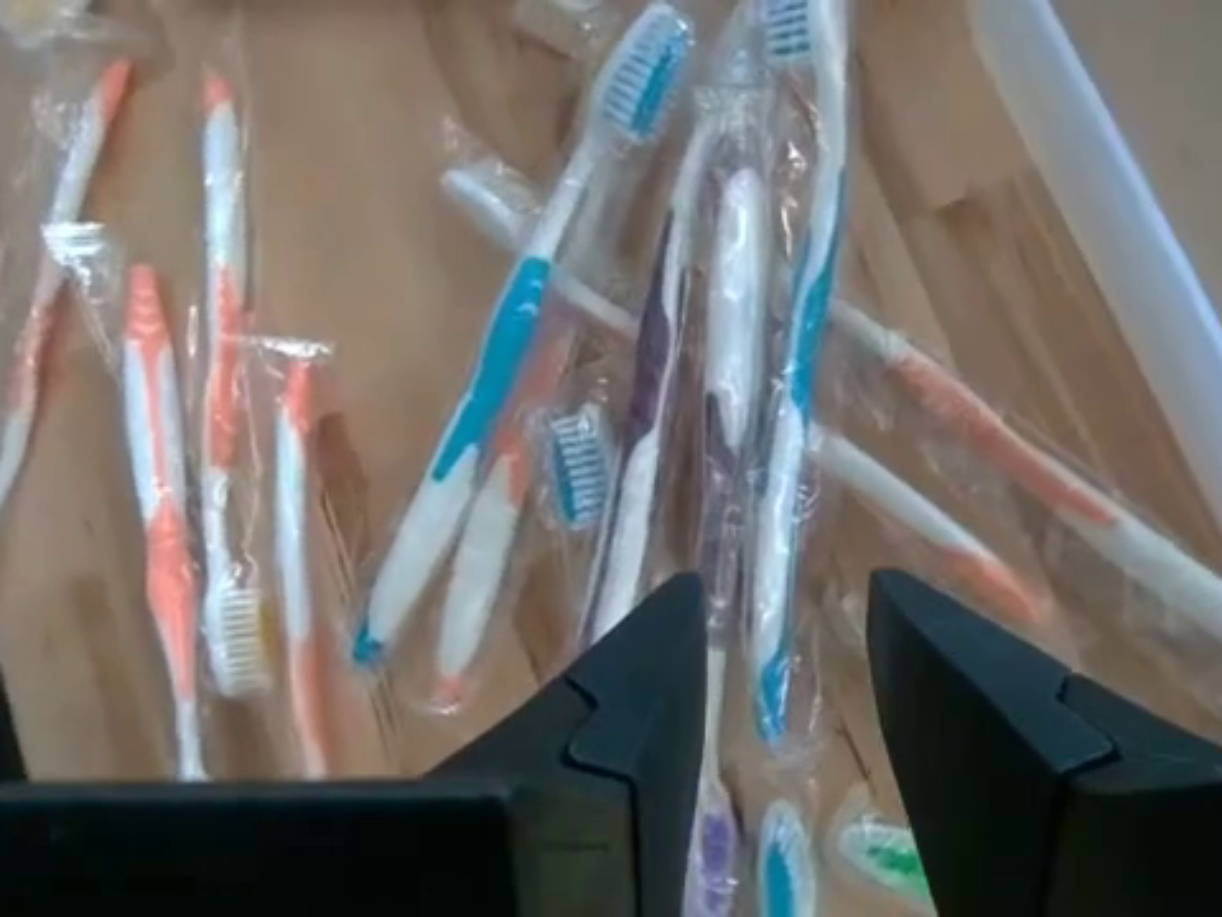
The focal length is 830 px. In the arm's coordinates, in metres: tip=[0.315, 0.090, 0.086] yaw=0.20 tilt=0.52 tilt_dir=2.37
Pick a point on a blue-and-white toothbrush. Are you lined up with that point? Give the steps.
Blue-and-white toothbrush: pixel (640, 75)
Going straight down, the gripper lands at: (882, 561)
Error right in the picture ≈ -0.048 m
Error up in the picture ≈ 0.109 m
Picture right, in the arm's axes = (cos(yaw), sin(yaw)) = (cos(0.20), sin(0.20)) = (0.980, 0.199)
Picture up, in the arm's axes = (-sin(yaw), cos(yaw)) = (-0.199, 0.980)
Move = error right · picture right + error up · picture up = -0.048 · (0.980, 0.199) + 0.109 · (-0.199, 0.980) = (-0.069, 0.097) m
Target = tip + move = (0.315, 0.090) + (-0.069, 0.097) = (0.246, 0.187) m
Distance to move = √((-0.069)² + 0.097²) = 0.119 m
Lined up (within 0.02 m)? 0.119 ≥ 0.02, so no
